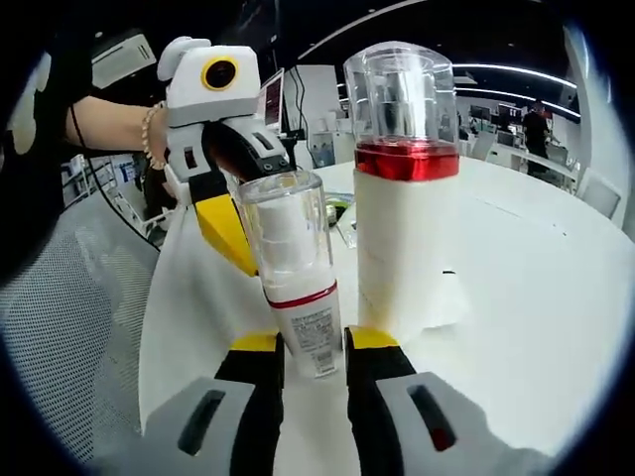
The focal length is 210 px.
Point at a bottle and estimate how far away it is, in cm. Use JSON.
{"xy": [283, 207], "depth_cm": 5.9}
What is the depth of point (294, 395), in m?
0.108
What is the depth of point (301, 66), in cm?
352.7
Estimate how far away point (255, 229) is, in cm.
6.4
